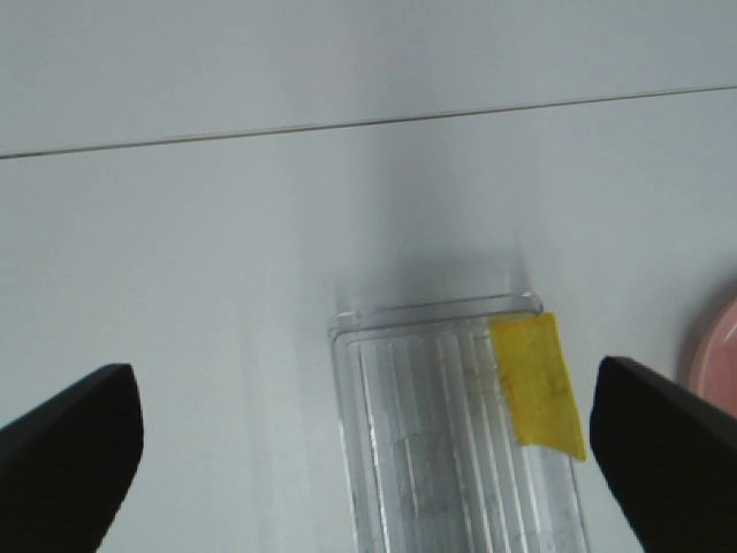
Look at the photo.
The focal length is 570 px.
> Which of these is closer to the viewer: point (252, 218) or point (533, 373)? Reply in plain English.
That would be point (533, 373).
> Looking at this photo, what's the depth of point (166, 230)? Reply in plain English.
Its depth is about 0.404m.
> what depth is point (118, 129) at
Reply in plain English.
Point (118, 129) sits about 0.417m away.
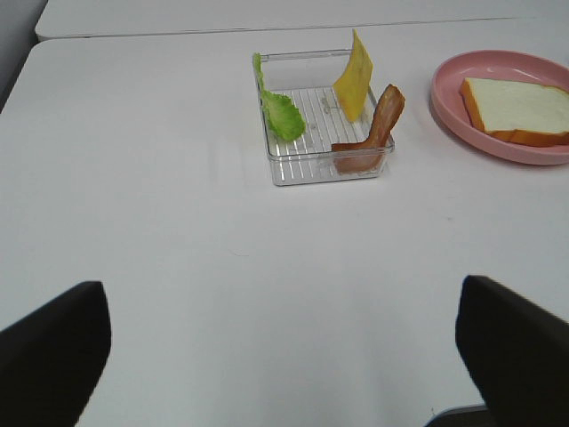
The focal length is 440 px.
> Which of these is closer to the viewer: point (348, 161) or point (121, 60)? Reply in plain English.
That would be point (348, 161).
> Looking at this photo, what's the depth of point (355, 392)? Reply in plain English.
Its depth is about 0.339m.
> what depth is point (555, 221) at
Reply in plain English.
Point (555, 221) sits about 0.454m away.
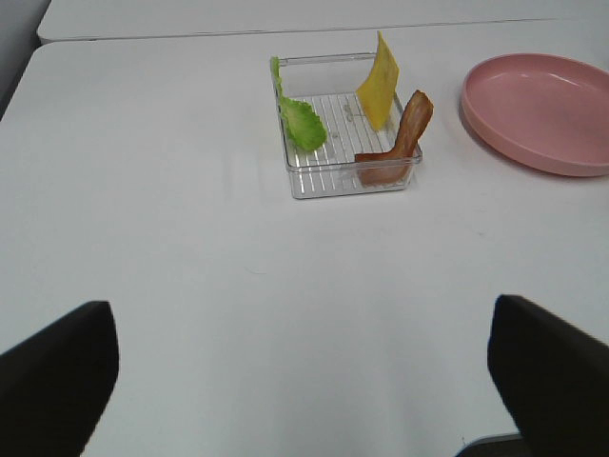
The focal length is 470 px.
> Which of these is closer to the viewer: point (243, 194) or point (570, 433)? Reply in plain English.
That would be point (570, 433).
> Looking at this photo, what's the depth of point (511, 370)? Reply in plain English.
Its depth is about 0.111m.
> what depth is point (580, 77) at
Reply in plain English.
Point (580, 77) sits about 0.594m away.
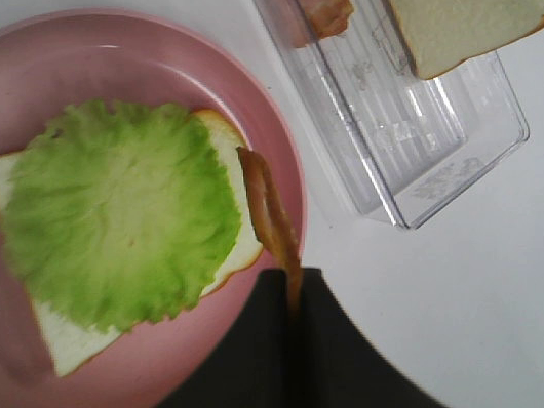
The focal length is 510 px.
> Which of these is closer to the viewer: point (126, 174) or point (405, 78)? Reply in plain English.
That would be point (126, 174).
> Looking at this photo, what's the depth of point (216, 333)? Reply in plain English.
Its depth is about 0.293m.
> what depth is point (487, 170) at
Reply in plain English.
Point (487, 170) sits about 0.334m away.
